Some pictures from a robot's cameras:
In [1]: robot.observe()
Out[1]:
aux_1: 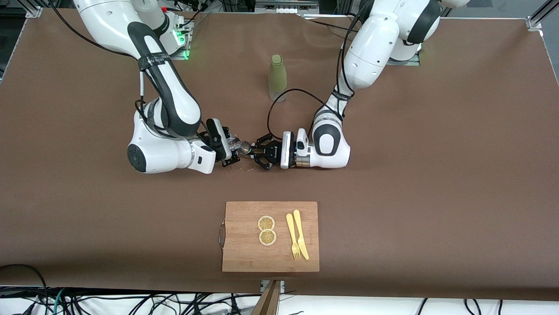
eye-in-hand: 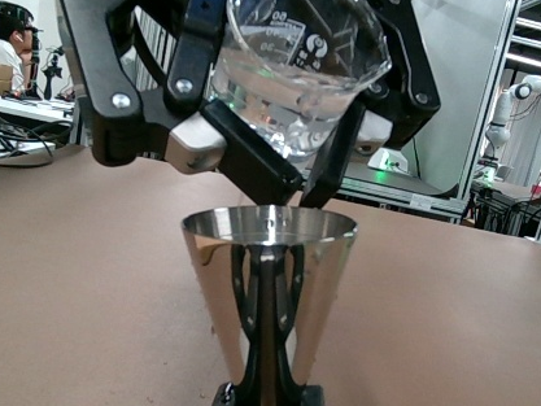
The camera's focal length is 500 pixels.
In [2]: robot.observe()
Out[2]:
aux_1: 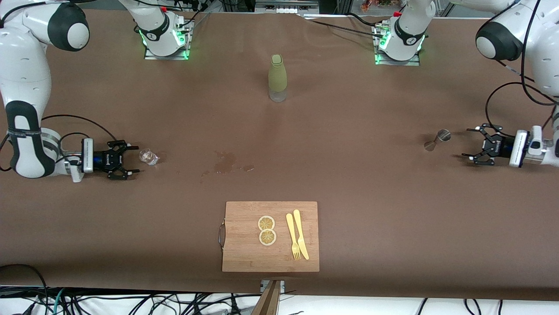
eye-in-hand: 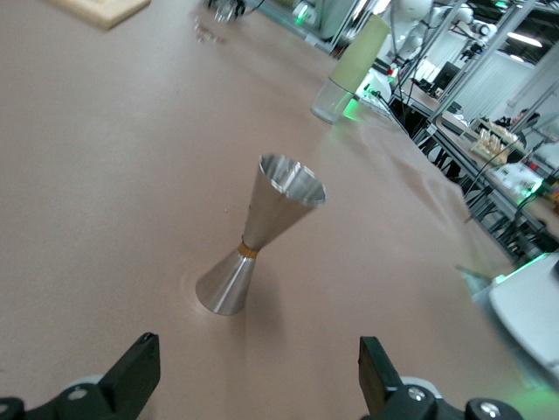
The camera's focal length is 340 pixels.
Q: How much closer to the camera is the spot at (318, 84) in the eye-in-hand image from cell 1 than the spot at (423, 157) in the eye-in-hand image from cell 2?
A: 90 centimeters
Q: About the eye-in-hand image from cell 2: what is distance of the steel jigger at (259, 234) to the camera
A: 22 centimeters
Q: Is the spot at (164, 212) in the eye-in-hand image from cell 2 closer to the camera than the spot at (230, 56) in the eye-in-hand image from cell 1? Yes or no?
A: no
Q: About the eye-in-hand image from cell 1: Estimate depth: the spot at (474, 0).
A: 220 centimeters
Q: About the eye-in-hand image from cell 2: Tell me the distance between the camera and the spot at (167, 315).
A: 23 centimeters
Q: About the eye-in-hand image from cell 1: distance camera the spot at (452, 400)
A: 37 centimeters
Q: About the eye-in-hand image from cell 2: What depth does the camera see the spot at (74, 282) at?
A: 21 centimeters
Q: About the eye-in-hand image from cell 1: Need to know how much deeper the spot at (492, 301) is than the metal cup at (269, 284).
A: 53 centimeters
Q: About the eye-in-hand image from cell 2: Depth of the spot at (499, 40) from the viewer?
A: 180 centimeters
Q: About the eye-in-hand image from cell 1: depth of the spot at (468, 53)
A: 213 centimeters
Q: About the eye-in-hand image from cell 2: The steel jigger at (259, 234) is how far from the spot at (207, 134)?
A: 27 centimeters
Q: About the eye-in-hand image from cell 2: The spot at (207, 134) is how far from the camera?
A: 45 centimeters
